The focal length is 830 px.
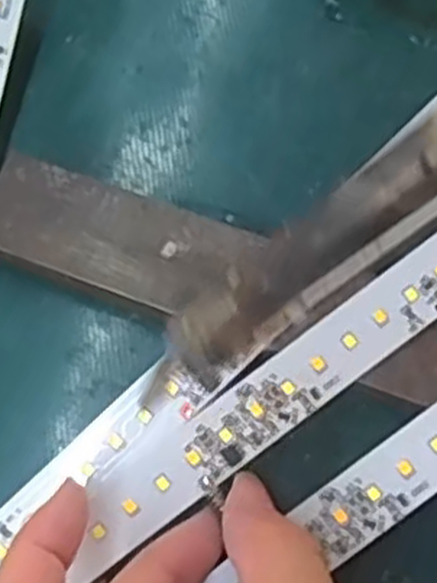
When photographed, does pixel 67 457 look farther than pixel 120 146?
No

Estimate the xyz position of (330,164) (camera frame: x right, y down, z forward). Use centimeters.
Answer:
(3.4, -3.9, 25.2)

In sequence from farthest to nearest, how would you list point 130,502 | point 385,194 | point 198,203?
point 198,203 > point 130,502 > point 385,194

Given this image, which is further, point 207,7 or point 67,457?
point 207,7

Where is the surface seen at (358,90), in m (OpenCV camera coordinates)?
(0.044, -0.063, 0.258)

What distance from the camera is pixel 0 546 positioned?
0.214 m

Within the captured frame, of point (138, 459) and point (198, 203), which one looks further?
point (198, 203)

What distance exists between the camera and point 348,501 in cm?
20.9

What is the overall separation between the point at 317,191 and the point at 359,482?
0.289 ft

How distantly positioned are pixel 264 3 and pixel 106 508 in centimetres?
16.6

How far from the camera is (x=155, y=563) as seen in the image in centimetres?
20.0

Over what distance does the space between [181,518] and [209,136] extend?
11.4 cm

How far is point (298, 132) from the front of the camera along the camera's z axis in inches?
10.03

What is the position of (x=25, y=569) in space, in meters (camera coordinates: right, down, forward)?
(-0.041, 0.059, 0.180)

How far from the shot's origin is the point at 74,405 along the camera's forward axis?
0.233 metres

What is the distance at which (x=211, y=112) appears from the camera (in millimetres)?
257

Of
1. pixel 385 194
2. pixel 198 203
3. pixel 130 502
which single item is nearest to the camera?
pixel 385 194

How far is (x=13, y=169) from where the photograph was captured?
24.0 cm

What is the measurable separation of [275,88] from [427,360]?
10.0cm

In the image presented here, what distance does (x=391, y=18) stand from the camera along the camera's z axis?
265 millimetres

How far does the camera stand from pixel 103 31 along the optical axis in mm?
269

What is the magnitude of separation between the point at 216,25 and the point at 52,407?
0.132 m

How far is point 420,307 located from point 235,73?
0.099 metres
